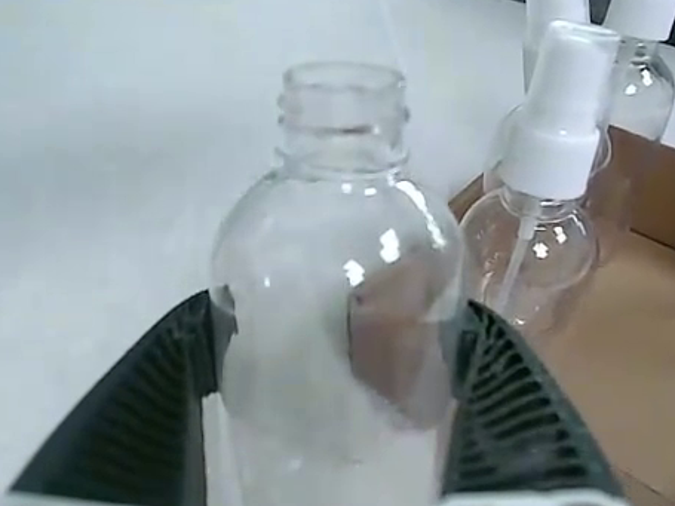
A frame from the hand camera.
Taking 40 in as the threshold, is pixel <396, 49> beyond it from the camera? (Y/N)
N
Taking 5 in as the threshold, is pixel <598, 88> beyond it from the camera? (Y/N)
Y
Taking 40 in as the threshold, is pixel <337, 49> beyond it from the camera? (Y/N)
N
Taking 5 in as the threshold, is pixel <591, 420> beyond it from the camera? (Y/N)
Y
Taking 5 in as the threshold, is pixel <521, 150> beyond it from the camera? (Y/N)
Y
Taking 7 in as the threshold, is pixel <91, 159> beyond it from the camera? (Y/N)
Y
